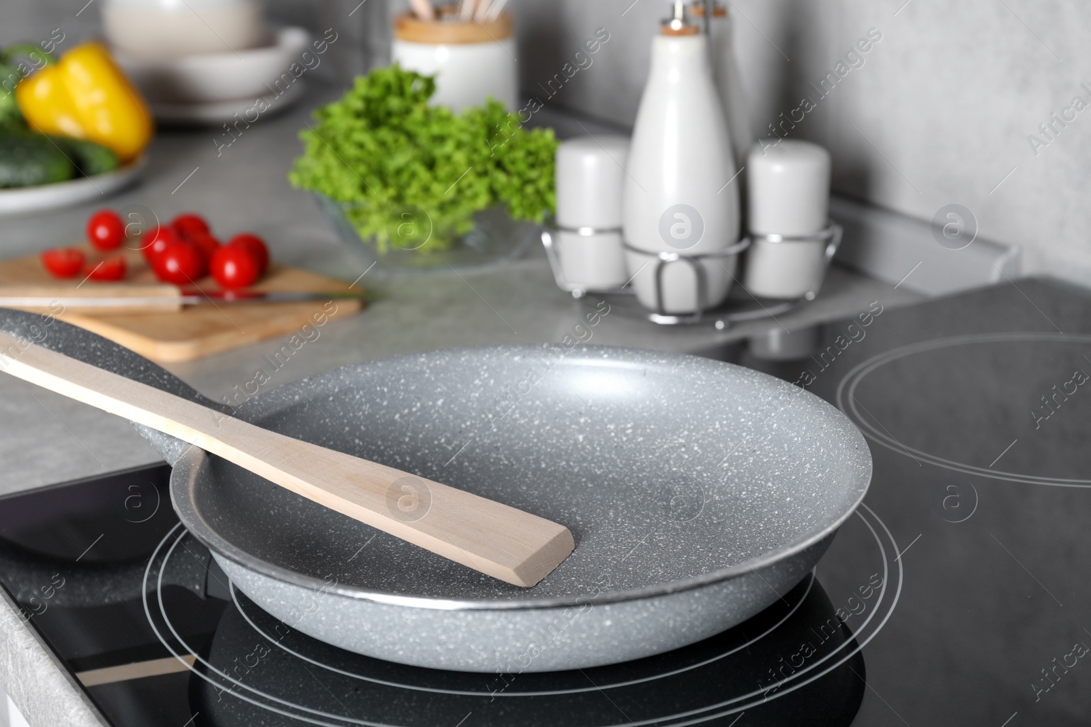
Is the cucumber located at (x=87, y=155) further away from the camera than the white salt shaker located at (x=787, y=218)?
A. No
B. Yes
B. Yes
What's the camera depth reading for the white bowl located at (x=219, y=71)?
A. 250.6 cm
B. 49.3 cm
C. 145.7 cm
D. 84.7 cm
C. 145.7 cm
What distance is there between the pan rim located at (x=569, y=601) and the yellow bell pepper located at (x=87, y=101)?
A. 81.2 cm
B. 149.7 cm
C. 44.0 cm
A. 81.2 cm
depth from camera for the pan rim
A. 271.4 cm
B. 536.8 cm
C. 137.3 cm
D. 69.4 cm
D. 69.4 cm
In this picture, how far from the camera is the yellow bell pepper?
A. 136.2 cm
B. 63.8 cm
A. 136.2 cm
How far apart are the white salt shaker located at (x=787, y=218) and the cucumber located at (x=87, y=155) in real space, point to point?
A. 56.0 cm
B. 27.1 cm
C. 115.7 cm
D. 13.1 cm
A. 56.0 cm
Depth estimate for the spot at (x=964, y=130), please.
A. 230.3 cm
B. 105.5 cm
B. 105.5 cm
